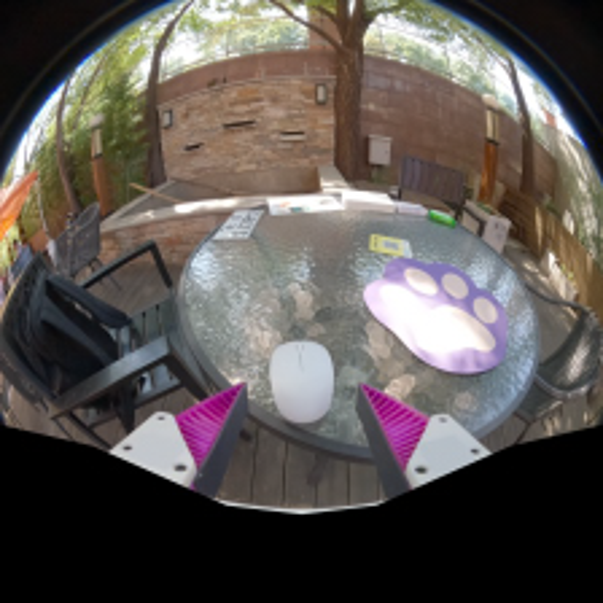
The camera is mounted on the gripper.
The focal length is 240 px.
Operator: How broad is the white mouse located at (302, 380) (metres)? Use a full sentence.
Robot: The span of the white mouse located at (302, 380) from edge to edge is 0.054 m.
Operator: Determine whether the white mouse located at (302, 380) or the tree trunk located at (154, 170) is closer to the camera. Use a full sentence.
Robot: Of the white mouse located at (302, 380) and the tree trunk located at (154, 170), nearest the camera position is the white mouse.
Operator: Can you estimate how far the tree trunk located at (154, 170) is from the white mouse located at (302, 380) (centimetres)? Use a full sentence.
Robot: The straight-line distance between the white mouse located at (302, 380) and the tree trunk located at (154, 170) is 409.6 cm.
